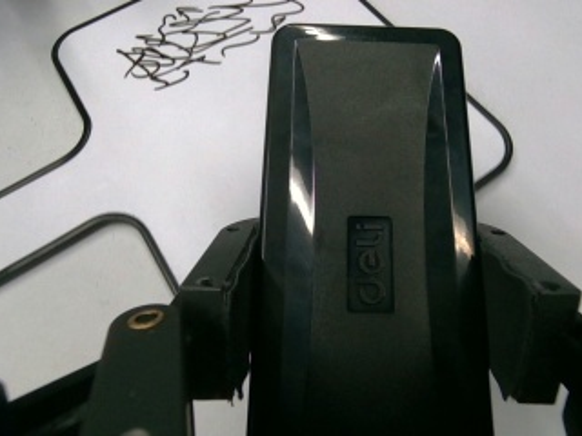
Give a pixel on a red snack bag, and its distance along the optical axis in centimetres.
I can't find the red snack bag in this picture.
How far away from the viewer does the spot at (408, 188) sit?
7.8 cm
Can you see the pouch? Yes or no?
No
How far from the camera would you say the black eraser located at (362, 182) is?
7.9 cm
